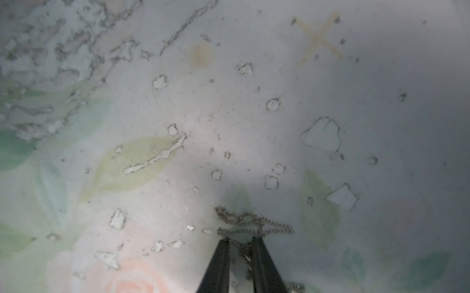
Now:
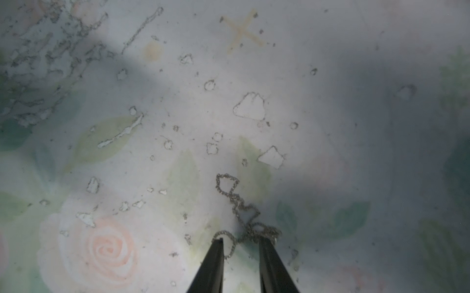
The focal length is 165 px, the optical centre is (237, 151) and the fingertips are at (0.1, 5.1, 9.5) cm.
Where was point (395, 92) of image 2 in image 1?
out of view
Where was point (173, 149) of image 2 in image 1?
[222, 181]
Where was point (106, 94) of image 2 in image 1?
[138, 107]
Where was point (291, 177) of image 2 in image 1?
[364, 221]
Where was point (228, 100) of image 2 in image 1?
[295, 125]
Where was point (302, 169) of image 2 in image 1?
[378, 212]
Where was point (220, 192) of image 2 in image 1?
[278, 235]
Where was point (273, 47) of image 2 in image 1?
[355, 62]
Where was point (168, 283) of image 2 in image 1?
out of view
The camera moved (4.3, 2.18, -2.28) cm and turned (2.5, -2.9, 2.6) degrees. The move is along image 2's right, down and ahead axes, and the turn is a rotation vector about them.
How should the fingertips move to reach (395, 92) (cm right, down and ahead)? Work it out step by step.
Match in image 1: out of view, so can't triangulate
Depth: about 10.8 cm
Right of the camera: about 10.4 cm
Down from the camera: about -3.7 cm
Offset = (right, down, depth) - fingertips = (10.4, -3.7, 10.8) - (0.1, 5.1, 9.5) = (10.3, -8.8, 1.3) cm
Between the fingers? no
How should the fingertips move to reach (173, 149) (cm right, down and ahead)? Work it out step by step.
Match in image 1: (222, 181)
Lens distortion: small
Without the rotation = (222, 181) rotated by (-2.5, 2.9, -2.6) degrees = (232, 189)
Disparity in x = 232 - 173 = 59 px
Pixels from centre = 232 - 237 = -5 px
Depth = (focal length * move right - pixels from centre * move ahead) / disparity = (165 * 4.3 - (-5) * (-2.28)) / 59 = (709.5 - 11.4) / 59 = 698.1 / 59 = 11.8 cm
Right of the camera = (x - centre x) * depth / focal length = (173 - 237) * 11.8 / 165 = -4.6 cm
Down from the camera = (y - centre y) * depth / focal length = (149 - 151) * 11.8 / 165 = -0.1 cm
Offset = (right, down, depth) - fingertips = (-4.6, -0.1, 11.8) - (0.1, 5.1, 9.5) = (-4.7, -5.2, 2.3) cm
Between the fingers? no
